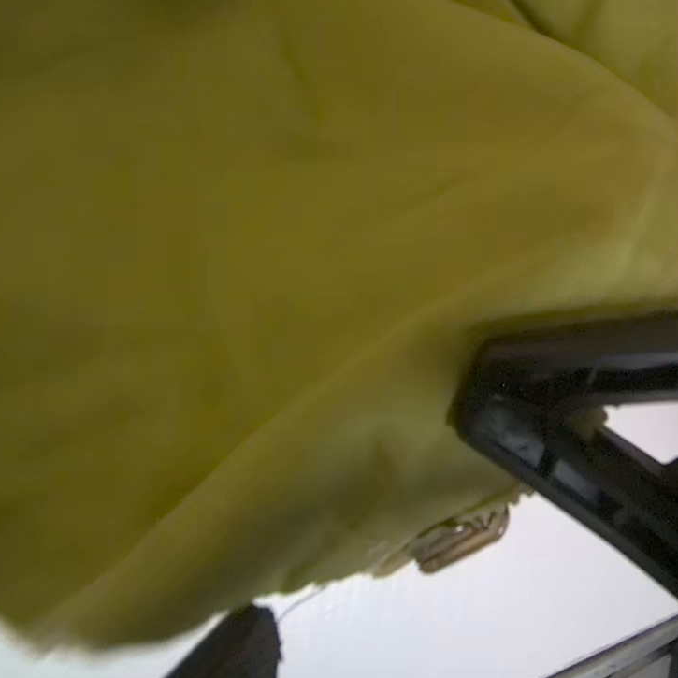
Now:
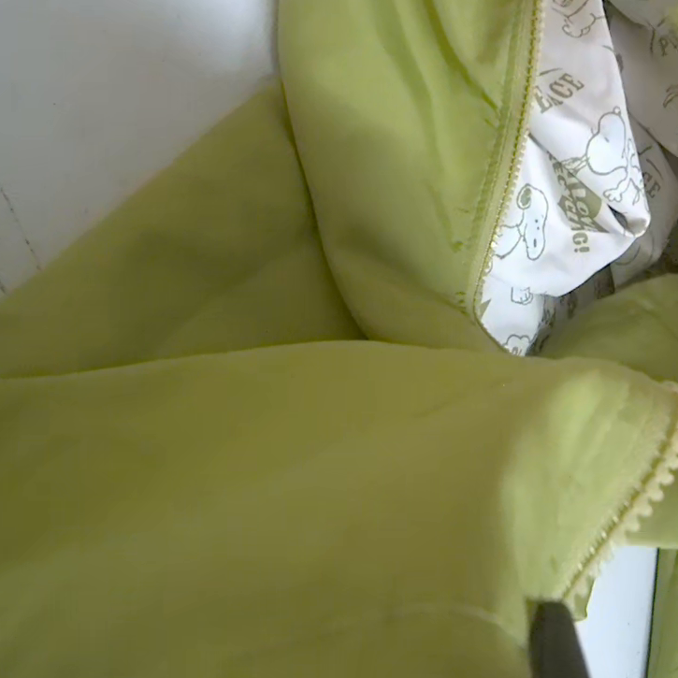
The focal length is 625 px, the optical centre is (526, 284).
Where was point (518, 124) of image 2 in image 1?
out of view
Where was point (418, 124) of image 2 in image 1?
out of view
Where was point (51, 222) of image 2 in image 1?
out of view
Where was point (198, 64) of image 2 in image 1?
out of view
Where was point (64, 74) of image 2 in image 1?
out of view
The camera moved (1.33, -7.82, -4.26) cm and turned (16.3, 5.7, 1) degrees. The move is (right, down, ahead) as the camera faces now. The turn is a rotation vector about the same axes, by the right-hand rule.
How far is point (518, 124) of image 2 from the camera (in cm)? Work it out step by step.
In image 1: out of view, so can't triangulate
Estimated depth ≈ 27.3 cm
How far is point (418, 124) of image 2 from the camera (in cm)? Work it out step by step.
In image 1: out of view, so can't triangulate
Estimated depth ≈ 26.3 cm
